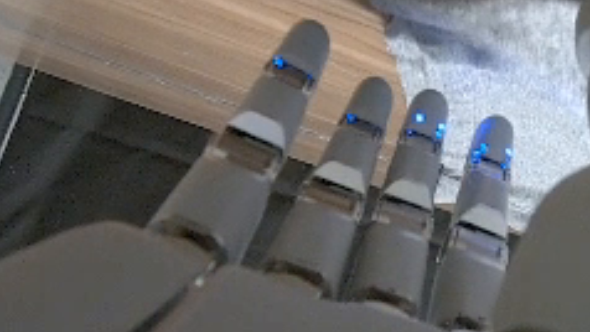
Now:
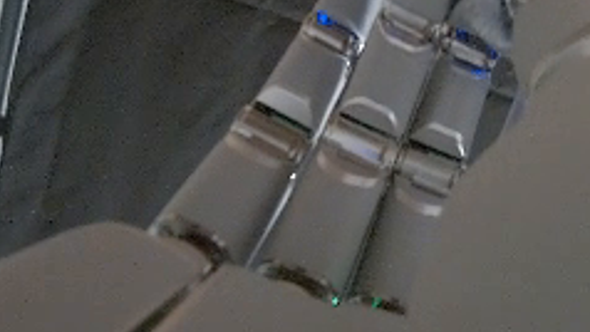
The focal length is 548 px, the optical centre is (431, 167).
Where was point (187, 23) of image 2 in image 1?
[152, 189]
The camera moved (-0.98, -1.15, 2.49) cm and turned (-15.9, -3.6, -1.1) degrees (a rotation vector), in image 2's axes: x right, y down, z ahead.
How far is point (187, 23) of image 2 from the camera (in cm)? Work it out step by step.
Same point in image 1: (152, 189)
Lens distortion: small, but non-square pixels can throw off triangulation
Estimated depth ≈ 68.3 cm
